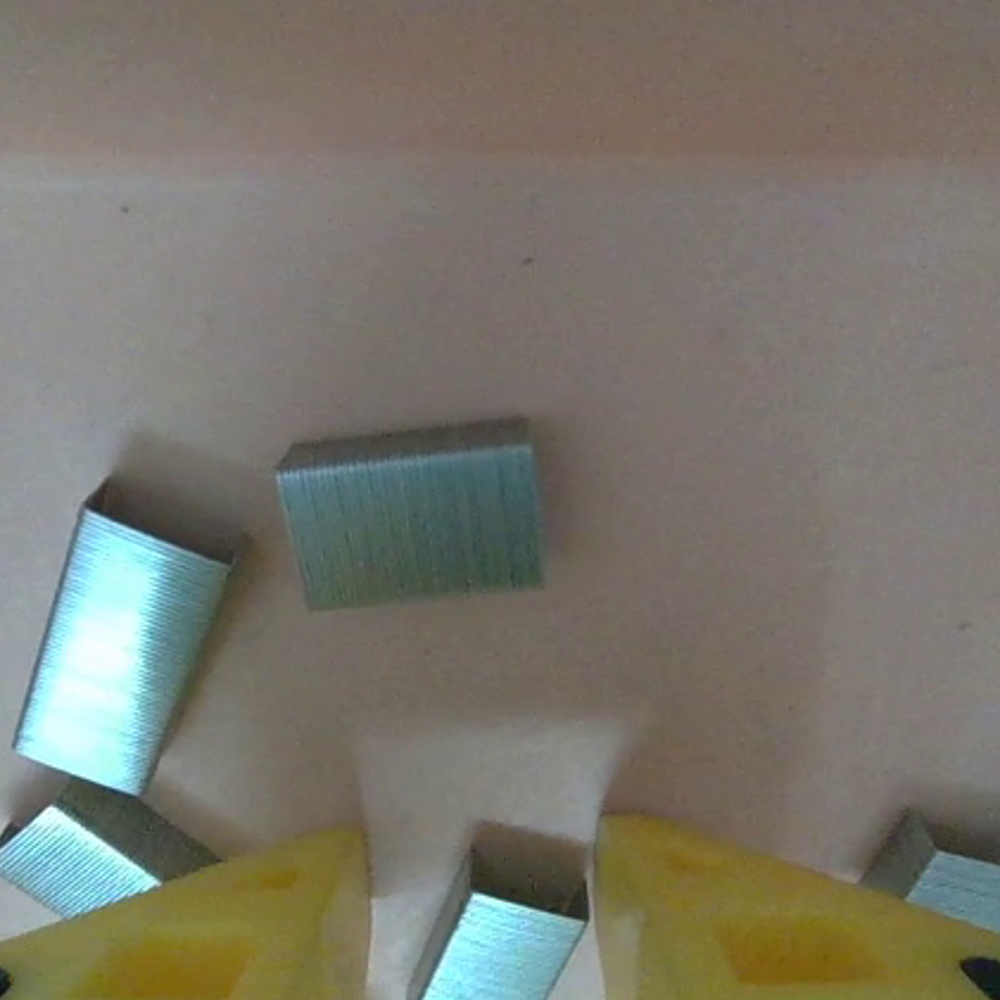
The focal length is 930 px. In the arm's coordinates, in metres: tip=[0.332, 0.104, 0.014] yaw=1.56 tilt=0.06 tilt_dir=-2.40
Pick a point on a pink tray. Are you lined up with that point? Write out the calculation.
Pink tray: at (780, 421)
Going straight down, the gripper lands at: (484, 865)
Gap right in the image ≈ 0.025 m
Gap up in the image ≈ 0.046 m
Image right, in the arm's axes = (cos(yaw), sin(yaw)) = (cos(1.56), sin(1.56)) = (0.011, 1.000)
Image up, in the arm's axes = (-sin(yaw), cos(yaw)) = (-1.000, 0.011)
Move = gap right × image right + gap up × image up = 0.025 × (0.011, 1.000) + 0.046 × (-1.000, 0.011) = (-0.046, 0.026) m
Target = tip + move = (0.332, 0.104) + (-0.046, 0.026) = (0.286, 0.130) m
Distance to move = √((-0.046)² + 0.026²) = 0.053 m
Lined up (within 0.02 m)? 0.053 ≥ 0.02, so no
